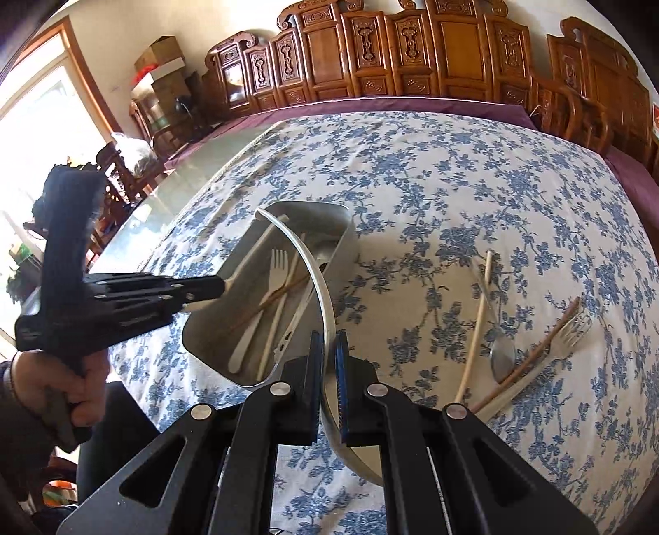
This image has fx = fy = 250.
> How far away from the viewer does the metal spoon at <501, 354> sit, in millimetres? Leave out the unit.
184
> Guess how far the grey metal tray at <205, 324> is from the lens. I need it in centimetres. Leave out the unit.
25.0
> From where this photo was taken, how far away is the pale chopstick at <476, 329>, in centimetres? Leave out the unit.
20.3
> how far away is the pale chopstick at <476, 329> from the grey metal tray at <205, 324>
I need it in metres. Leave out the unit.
0.275
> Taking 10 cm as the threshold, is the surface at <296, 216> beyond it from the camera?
Yes
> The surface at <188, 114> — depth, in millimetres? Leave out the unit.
1330
